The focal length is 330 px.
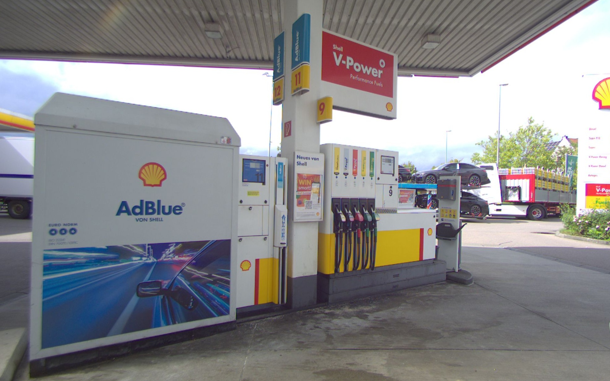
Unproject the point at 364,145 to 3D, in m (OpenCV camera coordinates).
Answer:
(0.87, -0.63, 4.75)

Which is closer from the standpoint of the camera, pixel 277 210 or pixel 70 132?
pixel 70 132

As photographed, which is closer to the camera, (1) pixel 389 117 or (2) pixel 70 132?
(2) pixel 70 132

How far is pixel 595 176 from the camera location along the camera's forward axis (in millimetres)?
14589

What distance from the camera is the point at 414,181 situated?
20.3 metres

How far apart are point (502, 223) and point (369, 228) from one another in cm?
1780

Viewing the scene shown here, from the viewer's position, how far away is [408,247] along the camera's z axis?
208 inches

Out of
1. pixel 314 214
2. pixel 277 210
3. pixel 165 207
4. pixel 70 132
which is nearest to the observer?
pixel 70 132

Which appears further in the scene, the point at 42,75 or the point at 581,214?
the point at 581,214

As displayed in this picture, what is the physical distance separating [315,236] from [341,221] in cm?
43

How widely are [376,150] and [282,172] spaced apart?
1.56 m

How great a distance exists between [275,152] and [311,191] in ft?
2.39

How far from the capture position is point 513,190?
76.0ft

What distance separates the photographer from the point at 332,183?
4.48m

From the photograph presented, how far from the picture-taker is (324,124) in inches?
166

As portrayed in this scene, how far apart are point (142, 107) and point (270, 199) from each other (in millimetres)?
1679

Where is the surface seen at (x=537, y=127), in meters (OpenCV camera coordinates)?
(41.63, -10.83, 57.89)

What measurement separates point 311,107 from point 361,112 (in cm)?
111

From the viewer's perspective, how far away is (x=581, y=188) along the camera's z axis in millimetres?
14730

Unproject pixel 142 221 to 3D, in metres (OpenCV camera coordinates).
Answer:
(-1.54, 0.28, 3.11)

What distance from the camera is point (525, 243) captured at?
10957mm

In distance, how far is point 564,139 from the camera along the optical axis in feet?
198

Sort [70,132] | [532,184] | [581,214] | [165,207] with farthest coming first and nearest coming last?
[532,184] > [581,214] > [165,207] > [70,132]
